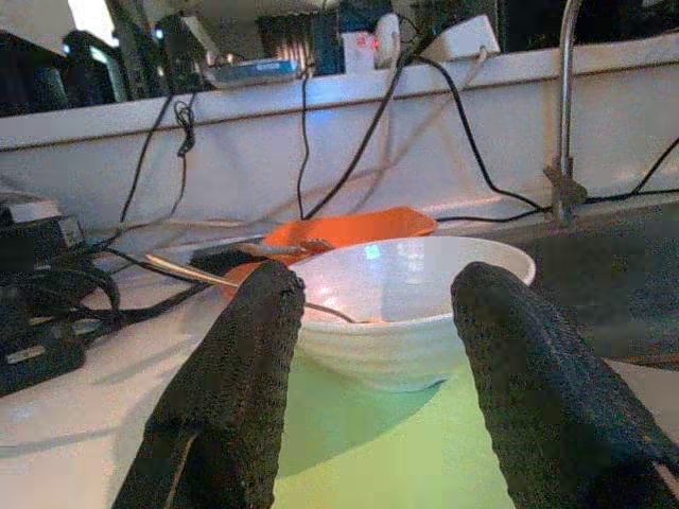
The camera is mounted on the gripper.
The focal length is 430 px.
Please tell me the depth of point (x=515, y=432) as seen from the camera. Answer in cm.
7.2
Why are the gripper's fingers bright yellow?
They aren't yellow; the gripper's fingers are black.
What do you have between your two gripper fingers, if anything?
A white bowl is between the fingers, though it isn't clear whether they are touching it.
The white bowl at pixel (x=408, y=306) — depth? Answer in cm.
30.8
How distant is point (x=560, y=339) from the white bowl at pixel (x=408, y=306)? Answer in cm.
23.9
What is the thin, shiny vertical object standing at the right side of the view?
It is a metal pipe that looks like a faucet.
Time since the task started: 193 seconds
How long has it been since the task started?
It has been 193 seconds since the task started.
